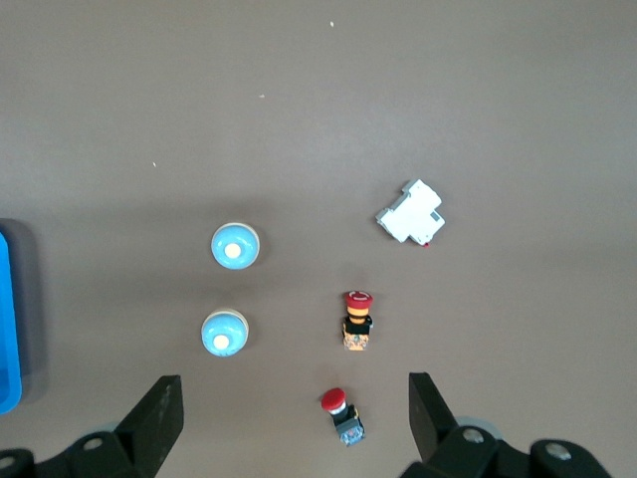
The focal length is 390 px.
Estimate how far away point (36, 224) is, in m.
0.507
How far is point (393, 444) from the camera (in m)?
0.596
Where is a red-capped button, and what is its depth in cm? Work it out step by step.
Pixel: (332, 400)
Endpoints: (324, 409), (342, 390)
Size in the image = √((342 − 324)² + (409 − 390)²) = 26 px
Physical size ≈ 3.6 cm
Distance = focal length × physical size / size in the image = 390 × 3.6 / 26 = 54.0 cm
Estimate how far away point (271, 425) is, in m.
0.577
